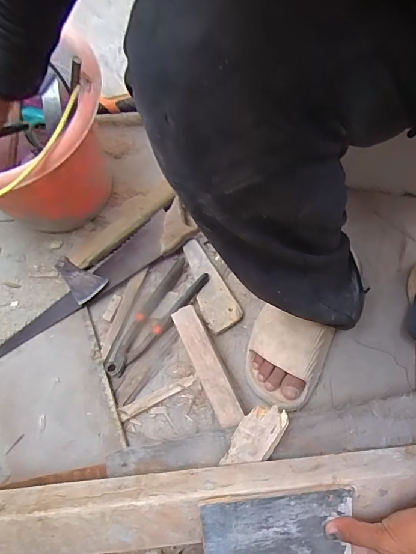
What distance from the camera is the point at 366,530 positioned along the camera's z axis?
29.9 cm

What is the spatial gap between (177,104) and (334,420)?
36.2 centimetres

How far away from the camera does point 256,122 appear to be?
0.738 feet

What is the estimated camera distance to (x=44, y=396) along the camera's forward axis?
633 millimetres

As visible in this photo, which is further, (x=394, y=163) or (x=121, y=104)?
(x=121, y=104)

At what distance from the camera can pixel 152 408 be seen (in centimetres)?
61.0

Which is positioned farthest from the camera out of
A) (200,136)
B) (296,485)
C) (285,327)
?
(285,327)

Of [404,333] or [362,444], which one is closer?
[362,444]

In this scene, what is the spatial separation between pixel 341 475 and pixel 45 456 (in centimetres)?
44.3

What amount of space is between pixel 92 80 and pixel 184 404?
0.468 meters

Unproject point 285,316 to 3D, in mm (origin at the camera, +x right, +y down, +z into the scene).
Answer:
(118, 62, 567)

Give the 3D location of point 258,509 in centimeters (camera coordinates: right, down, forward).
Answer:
(4.8, 22.2, 33.4)

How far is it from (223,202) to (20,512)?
0.350 meters

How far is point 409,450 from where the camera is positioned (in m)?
0.372

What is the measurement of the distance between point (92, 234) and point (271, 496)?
21.60 inches

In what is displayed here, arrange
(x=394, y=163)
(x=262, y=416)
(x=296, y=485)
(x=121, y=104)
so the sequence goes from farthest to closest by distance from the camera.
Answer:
(x=121, y=104)
(x=394, y=163)
(x=262, y=416)
(x=296, y=485)

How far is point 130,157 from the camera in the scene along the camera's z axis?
2.701ft

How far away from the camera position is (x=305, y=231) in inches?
13.25

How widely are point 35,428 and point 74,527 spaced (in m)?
0.278

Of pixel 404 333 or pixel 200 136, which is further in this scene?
pixel 404 333

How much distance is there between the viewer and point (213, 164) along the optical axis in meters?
0.241

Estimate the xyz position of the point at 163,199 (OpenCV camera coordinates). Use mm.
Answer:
(-69, -122, 728)

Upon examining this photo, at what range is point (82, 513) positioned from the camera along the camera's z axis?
356mm
